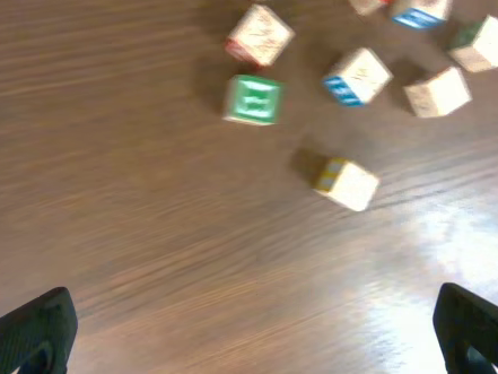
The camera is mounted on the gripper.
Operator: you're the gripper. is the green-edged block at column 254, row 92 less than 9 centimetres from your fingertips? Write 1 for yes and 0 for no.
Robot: 0
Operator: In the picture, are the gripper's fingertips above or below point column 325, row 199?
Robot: below
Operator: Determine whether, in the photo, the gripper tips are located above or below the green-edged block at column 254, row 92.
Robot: below
